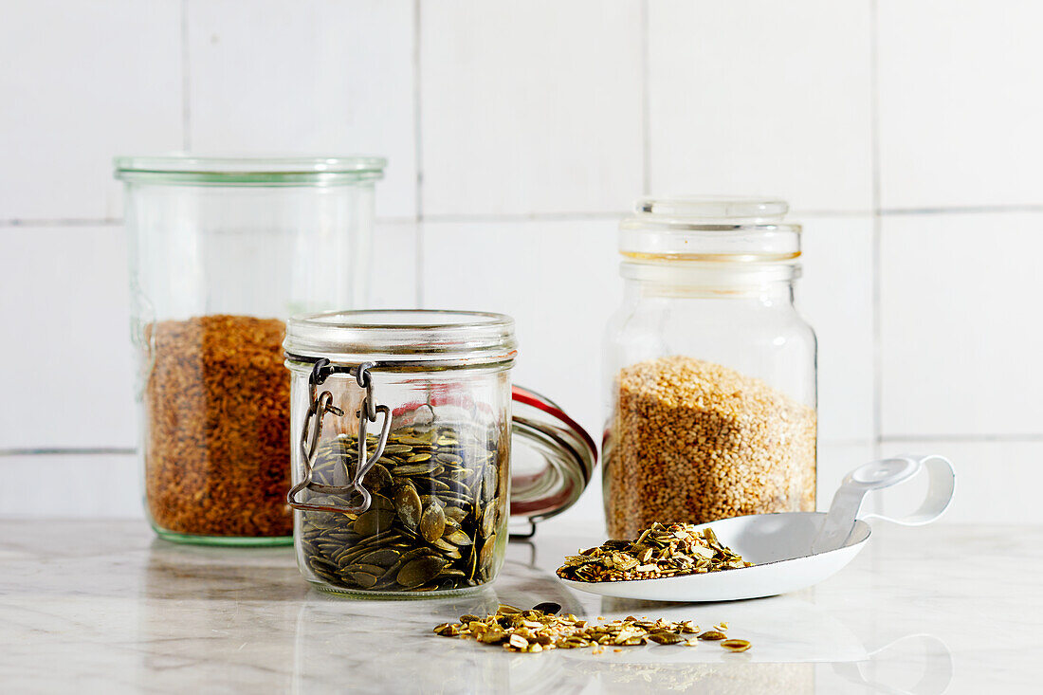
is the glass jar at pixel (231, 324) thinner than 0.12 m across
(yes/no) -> Yes
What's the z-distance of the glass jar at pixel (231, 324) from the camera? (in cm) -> I'd estimate 64.4 cm.
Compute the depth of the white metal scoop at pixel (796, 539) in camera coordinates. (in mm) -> Roughly 607 mm from the viewpoint.
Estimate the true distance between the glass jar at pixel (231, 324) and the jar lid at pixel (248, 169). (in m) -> The distance is about 0.063 m.
